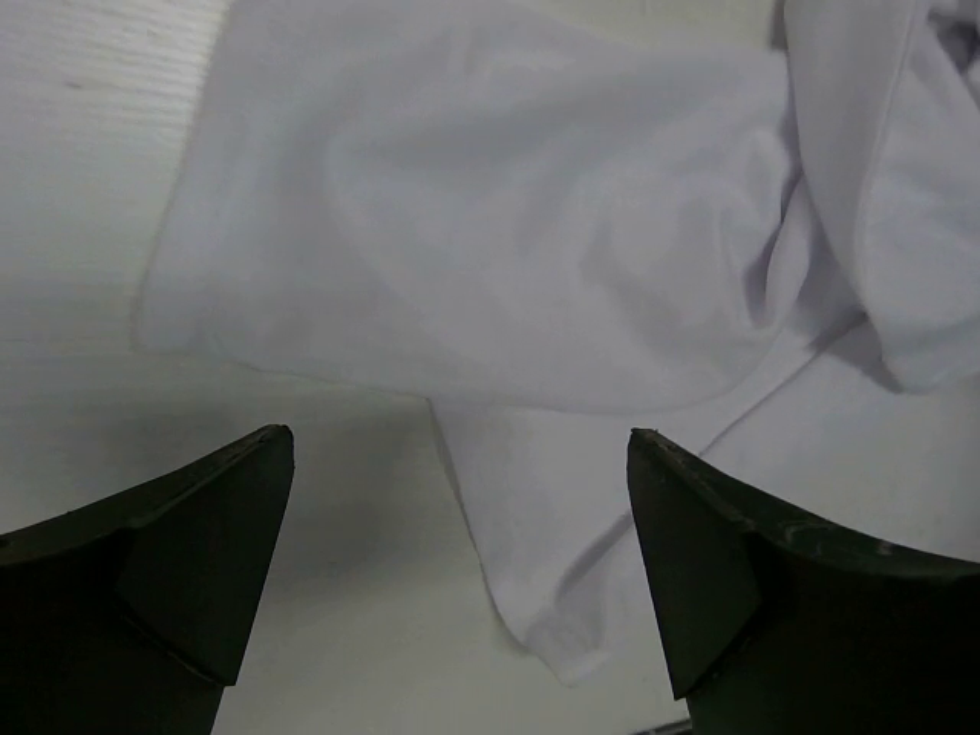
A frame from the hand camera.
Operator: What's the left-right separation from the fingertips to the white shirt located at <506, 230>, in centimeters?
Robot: 1.5 centimetres to the right, roughly.
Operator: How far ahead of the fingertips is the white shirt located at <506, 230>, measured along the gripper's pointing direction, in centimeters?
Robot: 10.3 centimetres ahead.
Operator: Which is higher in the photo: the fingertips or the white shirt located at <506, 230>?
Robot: The white shirt located at <506, 230> is higher in the photo.
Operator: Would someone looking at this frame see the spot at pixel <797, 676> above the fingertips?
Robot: No.
